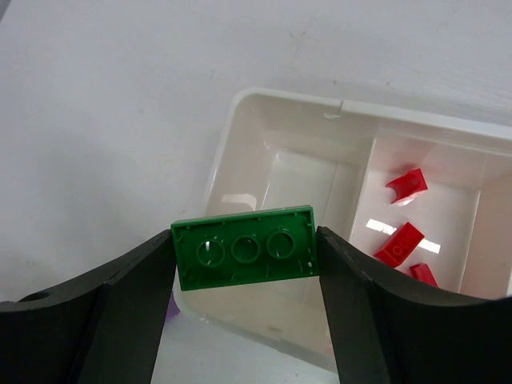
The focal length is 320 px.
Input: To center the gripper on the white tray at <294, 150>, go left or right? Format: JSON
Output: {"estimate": "right"}
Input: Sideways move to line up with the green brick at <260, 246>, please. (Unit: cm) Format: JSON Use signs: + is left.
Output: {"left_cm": -0.6}
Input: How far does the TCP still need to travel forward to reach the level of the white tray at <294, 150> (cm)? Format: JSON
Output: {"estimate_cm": 12.2}
